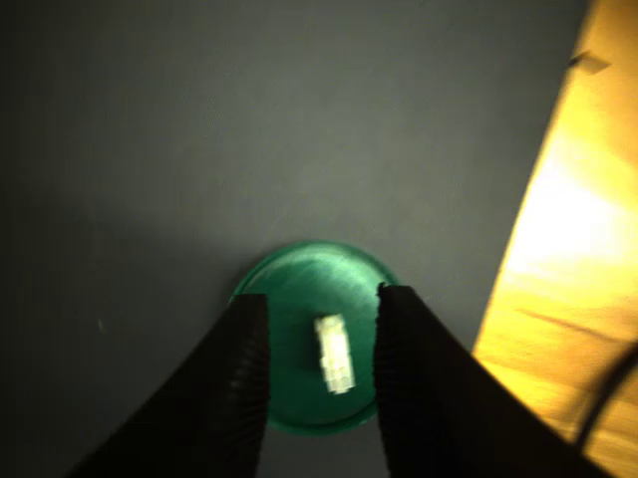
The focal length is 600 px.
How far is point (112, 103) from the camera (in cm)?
19.5
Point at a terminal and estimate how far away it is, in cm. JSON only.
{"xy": [335, 354], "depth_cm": 18.4}
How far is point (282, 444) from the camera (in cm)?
22.0
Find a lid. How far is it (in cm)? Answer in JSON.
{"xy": [299, 283], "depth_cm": 20.4}
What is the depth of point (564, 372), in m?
0.221
